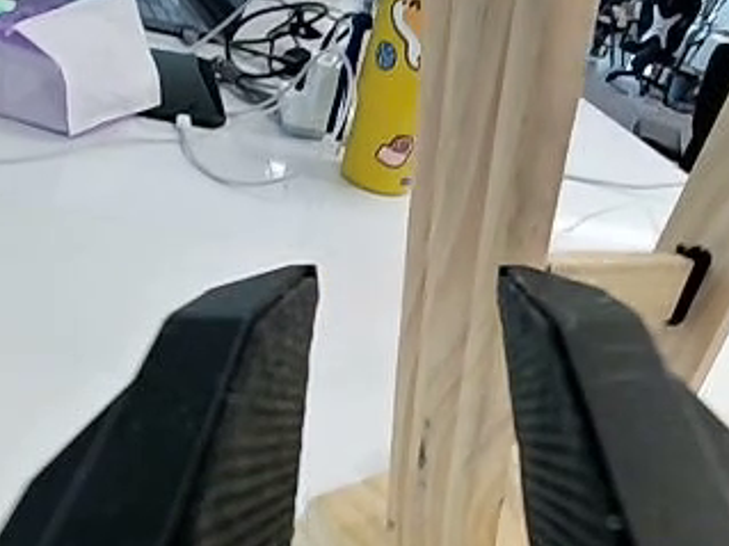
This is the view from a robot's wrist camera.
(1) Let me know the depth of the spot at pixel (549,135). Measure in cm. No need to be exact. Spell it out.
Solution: Thirteen centimetres
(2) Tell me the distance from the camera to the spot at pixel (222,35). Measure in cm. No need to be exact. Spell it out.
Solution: Eighty-six centimetres
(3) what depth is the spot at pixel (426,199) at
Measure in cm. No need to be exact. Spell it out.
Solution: Fifteen centimetres
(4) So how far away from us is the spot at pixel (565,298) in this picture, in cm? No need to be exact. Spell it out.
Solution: Eight centimetres
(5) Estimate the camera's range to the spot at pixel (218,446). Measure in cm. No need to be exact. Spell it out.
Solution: Six centimetres
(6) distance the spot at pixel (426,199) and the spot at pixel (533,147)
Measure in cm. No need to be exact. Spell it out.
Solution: Three centimetres
